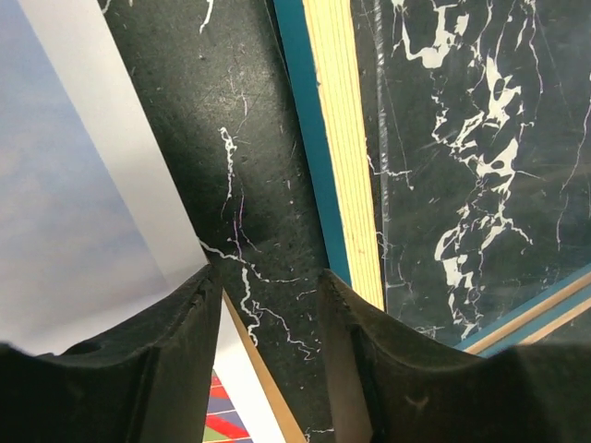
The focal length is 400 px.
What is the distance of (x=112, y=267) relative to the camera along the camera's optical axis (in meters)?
0.134

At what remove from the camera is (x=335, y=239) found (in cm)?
17.5

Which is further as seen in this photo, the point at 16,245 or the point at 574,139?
the point at 574,139

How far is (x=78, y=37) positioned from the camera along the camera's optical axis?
9.9cm

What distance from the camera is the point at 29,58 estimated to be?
0.324ft

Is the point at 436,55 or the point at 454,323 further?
the point at 454,323

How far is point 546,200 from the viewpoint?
25.1cm

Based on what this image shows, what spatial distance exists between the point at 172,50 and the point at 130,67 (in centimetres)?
1.3

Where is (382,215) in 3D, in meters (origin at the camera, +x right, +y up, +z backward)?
(0.041, 0.003, -0.191)

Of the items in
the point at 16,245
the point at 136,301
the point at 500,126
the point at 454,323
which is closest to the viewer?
the point at 16,245

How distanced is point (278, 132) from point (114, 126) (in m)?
0.056

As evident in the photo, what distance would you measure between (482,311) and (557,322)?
0.068 meters

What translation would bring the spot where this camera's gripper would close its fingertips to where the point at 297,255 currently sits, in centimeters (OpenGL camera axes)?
(1.2, 0.4, -3.0)

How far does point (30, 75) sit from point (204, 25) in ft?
0.163

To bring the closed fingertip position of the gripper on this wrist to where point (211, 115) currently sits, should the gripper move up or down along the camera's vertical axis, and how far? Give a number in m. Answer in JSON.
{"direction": "up", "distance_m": 0.054}

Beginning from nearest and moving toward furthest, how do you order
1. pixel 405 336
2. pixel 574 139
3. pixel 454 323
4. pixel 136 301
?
pixel 405 336 < pixel 136 301 < pixel 574 139 < pixel 454 323

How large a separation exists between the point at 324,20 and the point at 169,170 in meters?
0.068

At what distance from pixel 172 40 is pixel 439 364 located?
0.108 metres

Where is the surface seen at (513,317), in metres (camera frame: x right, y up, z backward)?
(0.163, -0.072, -0.305)

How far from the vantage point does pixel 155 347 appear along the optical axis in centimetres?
7.3

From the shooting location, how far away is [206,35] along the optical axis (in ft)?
0.386

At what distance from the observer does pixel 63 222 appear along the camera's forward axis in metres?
0.120

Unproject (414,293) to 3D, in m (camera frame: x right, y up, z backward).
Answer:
(0.069, -0.042, -0.237)

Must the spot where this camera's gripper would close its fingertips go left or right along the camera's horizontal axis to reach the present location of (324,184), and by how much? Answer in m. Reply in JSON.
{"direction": "right", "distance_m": 0.022}

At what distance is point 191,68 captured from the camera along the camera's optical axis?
120 millimetres

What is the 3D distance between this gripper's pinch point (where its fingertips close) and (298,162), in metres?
0.044

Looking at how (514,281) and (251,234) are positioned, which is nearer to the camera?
(251,234)
